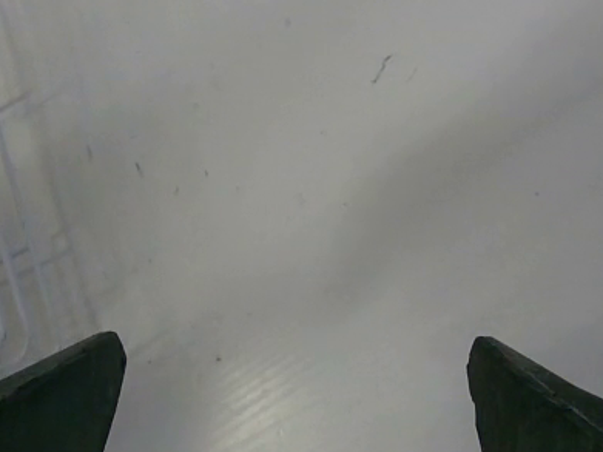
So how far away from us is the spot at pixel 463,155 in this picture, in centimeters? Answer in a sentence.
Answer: In camera coordinates, the spot at pixel 463,155 has a depth of 31.3 cm.
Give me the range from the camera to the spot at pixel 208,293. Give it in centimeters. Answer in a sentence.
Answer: The camera sees the spot at pixel 208,293 at a depth of 33.0 cm.
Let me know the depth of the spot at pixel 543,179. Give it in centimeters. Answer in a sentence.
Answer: Relative to the camera, the spot at pixel 543,179 sits at a depth of 30.0 cm.
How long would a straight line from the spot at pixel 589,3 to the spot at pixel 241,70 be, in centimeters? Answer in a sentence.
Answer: The direct distance between the spot at pixel 589,3 and the spot at pixel 241,70 works out to 18.9 cm.
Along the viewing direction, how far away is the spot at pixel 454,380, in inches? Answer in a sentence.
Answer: The spot at pixel 454,380 sits 11.3 in from the camera.
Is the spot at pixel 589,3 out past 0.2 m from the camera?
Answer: Yes.
